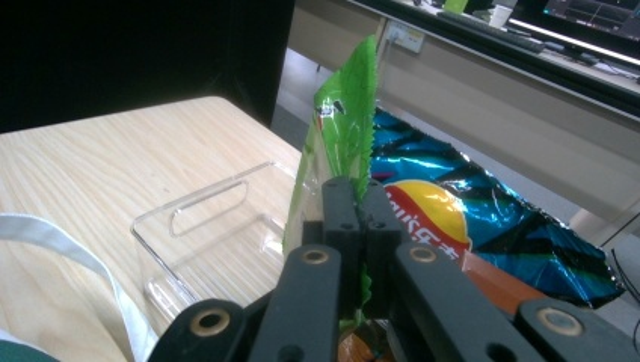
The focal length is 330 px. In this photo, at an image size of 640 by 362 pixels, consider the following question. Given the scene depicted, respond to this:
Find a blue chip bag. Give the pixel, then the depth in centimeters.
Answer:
[467,219], 17.1 centimeters

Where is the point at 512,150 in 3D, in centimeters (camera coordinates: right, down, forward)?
(78.5, -13.5, 132.5)

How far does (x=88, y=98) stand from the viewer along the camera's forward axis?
1.10 m

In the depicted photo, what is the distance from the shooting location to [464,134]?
4.680 feet

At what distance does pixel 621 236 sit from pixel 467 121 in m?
0.68

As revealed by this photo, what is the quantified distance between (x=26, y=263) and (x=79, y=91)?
1.03 meters

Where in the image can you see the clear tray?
[210,242]

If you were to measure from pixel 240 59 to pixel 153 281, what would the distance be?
1298mm

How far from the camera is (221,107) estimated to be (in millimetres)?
564

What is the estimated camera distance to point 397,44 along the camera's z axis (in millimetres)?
1445

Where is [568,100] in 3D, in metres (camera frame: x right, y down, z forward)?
(0.882, -0.294, 1.150)

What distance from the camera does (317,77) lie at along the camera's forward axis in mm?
2490

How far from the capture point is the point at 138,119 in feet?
1.57

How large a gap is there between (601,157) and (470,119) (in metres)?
0.46

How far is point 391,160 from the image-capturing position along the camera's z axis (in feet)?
0.66

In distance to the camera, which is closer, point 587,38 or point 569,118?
point 569,118

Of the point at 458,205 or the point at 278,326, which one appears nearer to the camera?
the point at 278,326

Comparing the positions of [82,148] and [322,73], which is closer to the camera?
[82,148]

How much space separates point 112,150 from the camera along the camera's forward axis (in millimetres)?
415
